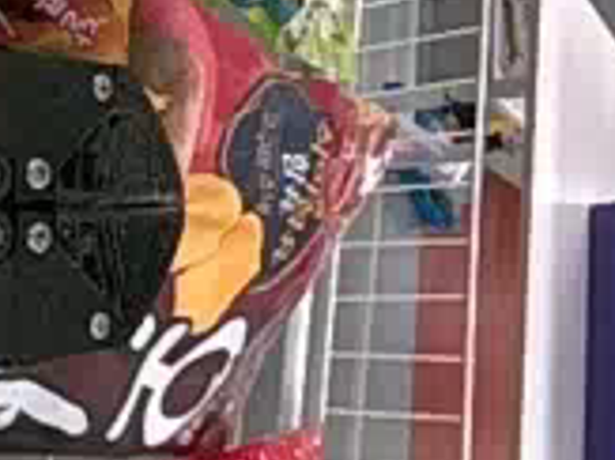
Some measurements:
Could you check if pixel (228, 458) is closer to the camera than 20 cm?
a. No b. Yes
a
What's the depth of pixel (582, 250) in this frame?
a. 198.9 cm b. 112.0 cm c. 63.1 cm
b
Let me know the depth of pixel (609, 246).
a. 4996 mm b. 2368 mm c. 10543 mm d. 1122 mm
d
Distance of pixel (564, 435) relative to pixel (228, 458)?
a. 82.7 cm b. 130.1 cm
a
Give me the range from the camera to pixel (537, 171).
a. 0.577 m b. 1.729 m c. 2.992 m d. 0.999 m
d
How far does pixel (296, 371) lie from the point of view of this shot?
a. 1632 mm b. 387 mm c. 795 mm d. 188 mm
b
